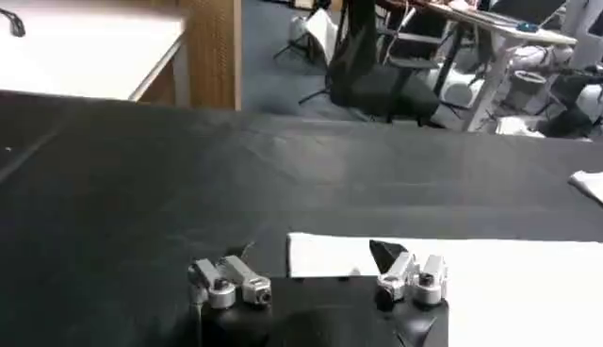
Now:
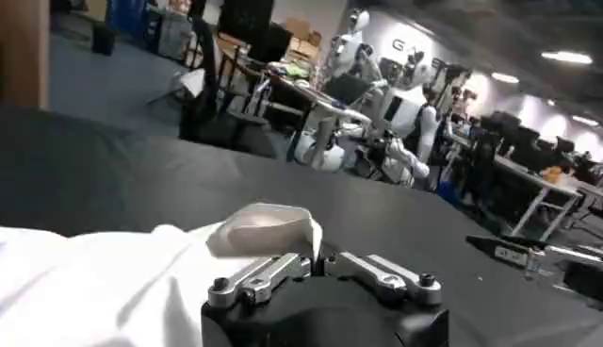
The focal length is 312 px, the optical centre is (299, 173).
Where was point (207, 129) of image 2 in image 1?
[363, 83]
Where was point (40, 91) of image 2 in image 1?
[232, 75]
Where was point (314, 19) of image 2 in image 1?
out of view
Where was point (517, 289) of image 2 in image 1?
out of view
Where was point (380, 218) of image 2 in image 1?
out of view
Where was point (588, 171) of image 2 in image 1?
out of view
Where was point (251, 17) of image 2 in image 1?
out of view
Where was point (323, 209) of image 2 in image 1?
out of view
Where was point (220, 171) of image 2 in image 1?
[538, 179]
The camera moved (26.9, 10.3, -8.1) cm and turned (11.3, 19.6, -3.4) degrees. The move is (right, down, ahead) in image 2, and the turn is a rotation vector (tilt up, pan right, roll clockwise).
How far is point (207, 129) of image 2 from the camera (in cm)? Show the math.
In image 1: (363, 83)
Lens distortion: small
Corrected for the turn = (363, 83) rotated by (-11.3, -19.6, 3.4) degrees = (258, 149)
Disparity in x = 258 − 207 = 51 px
Pixels from centre = 258 − 299 = -41 px
Depth = (focal length × move right − pixels from centre × move ahead) / disparity = (312 × 26.9 − (-41) × (-8.1)) / 51 = (8392.8 − 332.1) / 51 = 8060.7 / 51 = 158.1 cm
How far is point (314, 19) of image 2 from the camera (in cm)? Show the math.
In image 1: out of view, so can't triangulate
Depth by eye ≈ 649.1 cm
